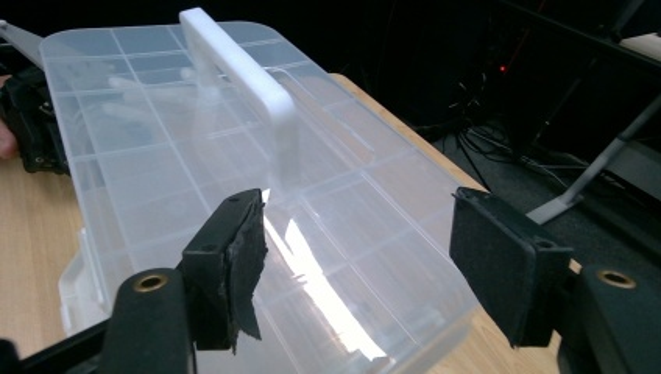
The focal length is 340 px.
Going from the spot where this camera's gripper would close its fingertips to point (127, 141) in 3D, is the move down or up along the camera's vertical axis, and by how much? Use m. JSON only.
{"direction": "up", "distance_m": 0.035}

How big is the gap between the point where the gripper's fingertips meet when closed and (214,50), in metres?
0.128

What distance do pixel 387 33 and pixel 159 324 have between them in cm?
154.2

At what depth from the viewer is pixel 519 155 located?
5.390ft

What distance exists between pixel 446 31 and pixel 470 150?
61.6 centimetres

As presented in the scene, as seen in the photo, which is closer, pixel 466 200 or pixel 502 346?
pixel 466 200

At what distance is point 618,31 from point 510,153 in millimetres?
629

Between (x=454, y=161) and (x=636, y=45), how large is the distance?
2.731 ft

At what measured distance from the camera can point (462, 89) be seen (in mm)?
1639

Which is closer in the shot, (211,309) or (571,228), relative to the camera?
(211,309)

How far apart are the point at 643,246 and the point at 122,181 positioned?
1.932 meters

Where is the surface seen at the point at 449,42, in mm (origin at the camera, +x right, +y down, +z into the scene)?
(518, -624, 1446)

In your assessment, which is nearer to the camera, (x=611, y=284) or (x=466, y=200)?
(x=611, y=284)

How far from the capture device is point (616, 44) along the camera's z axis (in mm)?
837

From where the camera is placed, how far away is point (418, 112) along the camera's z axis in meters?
1.715

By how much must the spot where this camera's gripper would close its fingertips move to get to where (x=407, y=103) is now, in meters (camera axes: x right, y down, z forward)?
(0.390, -0.438, 1.607)

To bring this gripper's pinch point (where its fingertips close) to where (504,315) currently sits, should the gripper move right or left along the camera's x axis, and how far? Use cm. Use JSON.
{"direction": "right", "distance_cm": 3.1}

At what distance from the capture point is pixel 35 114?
0.327 metres

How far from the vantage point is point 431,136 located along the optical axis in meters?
1.722

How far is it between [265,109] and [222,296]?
97 millimetres

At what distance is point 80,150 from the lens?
178 mm

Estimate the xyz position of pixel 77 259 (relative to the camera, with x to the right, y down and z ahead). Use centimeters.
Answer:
(-18.5, 5.2, 24.6)

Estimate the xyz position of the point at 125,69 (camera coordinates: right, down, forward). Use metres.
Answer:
(-0.148, -0.086, 0.244)

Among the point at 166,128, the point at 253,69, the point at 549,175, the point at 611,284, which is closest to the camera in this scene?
the point at 611,284

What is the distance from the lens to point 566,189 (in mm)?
1630

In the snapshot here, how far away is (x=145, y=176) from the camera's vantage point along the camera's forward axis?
0.180 metres

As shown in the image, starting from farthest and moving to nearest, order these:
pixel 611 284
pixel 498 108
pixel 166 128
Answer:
pixel 498 108
pixel 166 128
pixel 611 284
